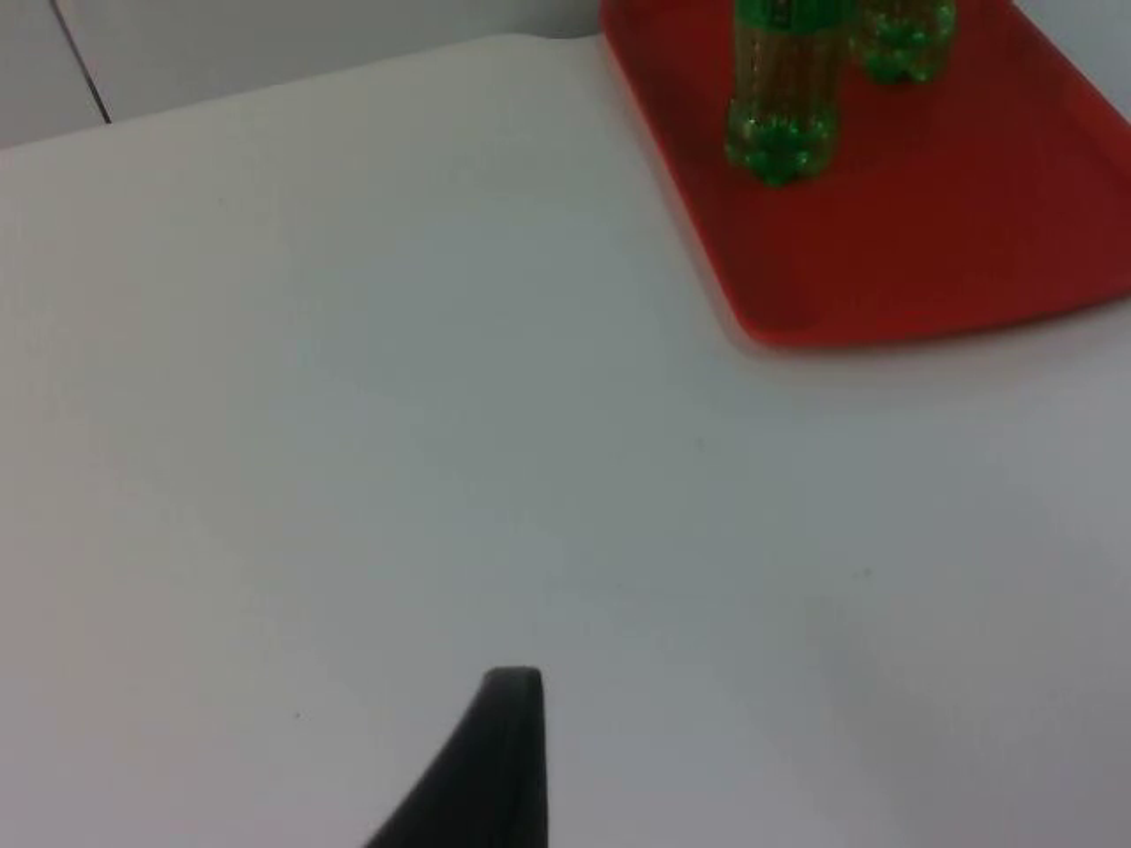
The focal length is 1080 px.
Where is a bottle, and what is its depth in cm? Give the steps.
Position in the image: (783, 122)
Edges: (736, 87), (836, 94)
Size in pixels = √((836 - 736)² + (94 - 87)²) = 100 px
Real size ≈ 5.4 cm
Depth = focal length · real size / size in pixels = 1080 · 5.4 / 100 = 58.3 cm
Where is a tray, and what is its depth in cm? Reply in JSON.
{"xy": [967, 211], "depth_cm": 59.5}
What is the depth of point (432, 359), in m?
0.55
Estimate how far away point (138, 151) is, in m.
0.69
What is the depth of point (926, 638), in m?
0.44
